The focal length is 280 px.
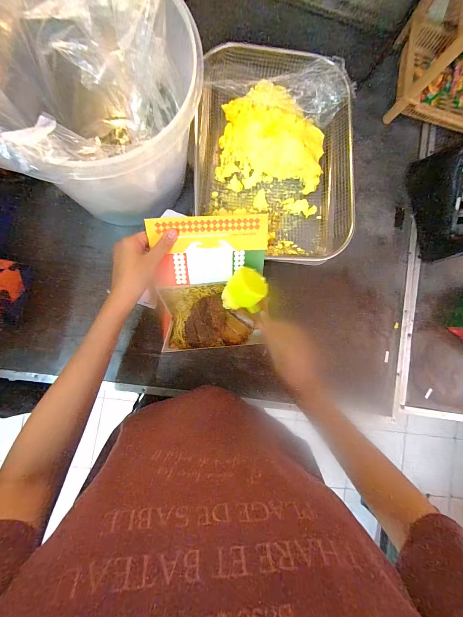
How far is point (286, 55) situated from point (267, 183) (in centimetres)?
21.0

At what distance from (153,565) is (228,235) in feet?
1.186

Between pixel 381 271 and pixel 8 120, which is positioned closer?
pixel 8 120

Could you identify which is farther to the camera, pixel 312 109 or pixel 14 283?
pixel 312 109

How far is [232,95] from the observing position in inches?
20.03

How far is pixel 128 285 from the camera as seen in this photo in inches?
14.22

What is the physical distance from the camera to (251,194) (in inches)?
20.78

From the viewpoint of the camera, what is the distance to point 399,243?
21.99 inches

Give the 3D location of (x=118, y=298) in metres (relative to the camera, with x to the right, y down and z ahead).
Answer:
(-0.144, -0.013, 0.352)

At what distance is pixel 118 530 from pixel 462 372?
65.8cm

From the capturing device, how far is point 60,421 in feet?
0.977

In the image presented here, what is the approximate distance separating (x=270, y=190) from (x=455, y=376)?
52.6 centimetres

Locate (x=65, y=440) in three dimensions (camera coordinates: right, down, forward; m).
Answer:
(-0.180, 0.143, 0.299)

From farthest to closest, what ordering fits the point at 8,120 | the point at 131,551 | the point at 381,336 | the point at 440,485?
the point at 440,485 → the point at 381,336 → the point at 8,120 → the point at 131,551

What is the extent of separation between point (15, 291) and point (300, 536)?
484 millimetres

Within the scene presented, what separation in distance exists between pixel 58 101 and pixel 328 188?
46.3 cm

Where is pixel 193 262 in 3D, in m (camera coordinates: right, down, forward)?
(-0.058, -0.071, 0.427)

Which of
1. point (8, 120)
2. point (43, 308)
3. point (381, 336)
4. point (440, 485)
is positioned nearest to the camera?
point (8, 120)

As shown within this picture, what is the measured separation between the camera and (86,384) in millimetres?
322

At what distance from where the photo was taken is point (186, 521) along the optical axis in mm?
190

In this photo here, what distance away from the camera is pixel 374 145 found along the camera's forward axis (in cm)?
56.8

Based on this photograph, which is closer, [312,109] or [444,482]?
[312,109]

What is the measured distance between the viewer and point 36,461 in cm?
27.5
